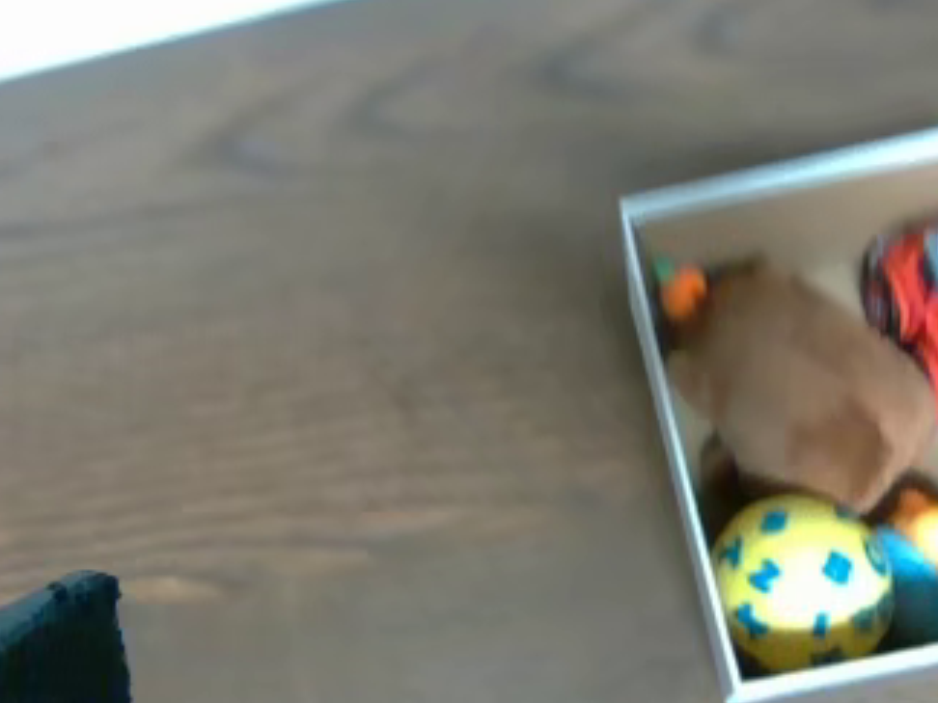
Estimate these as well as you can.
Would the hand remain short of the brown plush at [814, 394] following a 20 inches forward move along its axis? No
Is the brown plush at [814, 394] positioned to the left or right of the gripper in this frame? Confirmed: right.
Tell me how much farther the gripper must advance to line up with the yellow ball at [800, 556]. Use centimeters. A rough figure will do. Approximately 18 centimeters.
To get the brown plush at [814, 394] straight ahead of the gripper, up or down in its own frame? In the gripper's frame, pointing straight at the brown plush at [814, 394] requires the gripper to move down.
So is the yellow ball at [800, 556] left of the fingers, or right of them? Looks like right.
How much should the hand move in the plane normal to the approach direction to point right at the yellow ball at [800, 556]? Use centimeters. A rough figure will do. Move 8 centimeters to the right and 15 centimeters down.
